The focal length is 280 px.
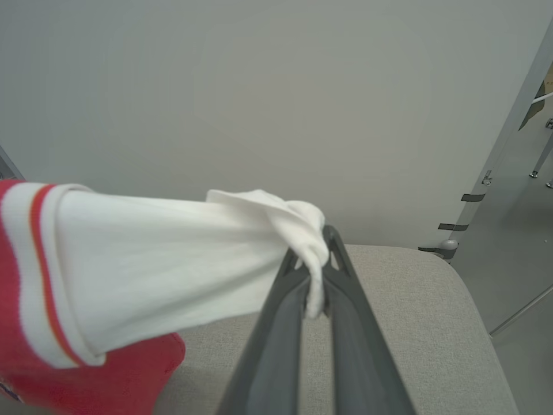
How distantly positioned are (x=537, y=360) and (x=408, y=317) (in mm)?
668

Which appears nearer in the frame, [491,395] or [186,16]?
[491,395]

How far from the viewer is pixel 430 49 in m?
0.414

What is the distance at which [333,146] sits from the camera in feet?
1.856

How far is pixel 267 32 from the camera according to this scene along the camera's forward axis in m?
0.456

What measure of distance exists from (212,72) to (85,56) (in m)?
0.249

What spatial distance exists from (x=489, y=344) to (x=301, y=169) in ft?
1.490

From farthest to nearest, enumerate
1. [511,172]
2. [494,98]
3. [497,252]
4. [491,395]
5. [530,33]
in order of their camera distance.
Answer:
[511,172], [497,252], [494,98], [530,33], [491,395]

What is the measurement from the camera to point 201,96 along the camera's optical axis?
0.558 meters

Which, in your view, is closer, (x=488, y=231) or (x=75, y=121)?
(x=75, y=121)

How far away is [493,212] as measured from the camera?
3.868ft

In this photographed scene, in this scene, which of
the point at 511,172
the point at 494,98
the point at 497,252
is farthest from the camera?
the point at 511,172

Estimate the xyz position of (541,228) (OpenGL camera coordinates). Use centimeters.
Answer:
(113.3, -9.1, -107.2)

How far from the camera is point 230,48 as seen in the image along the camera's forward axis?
48.6cm

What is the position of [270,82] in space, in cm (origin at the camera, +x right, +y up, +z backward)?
(-1.0, 22.6, -50.8)

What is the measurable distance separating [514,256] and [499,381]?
89.7cm

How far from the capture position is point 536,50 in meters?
0.373

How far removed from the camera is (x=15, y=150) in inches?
30.67

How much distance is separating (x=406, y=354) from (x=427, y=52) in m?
0.453

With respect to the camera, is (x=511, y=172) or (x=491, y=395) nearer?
(x=491, y=395)

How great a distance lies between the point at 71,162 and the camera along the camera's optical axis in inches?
29.94

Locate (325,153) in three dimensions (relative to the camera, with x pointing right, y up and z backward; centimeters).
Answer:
(10.2, 11.3, -58.1)

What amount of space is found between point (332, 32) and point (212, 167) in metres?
0.382
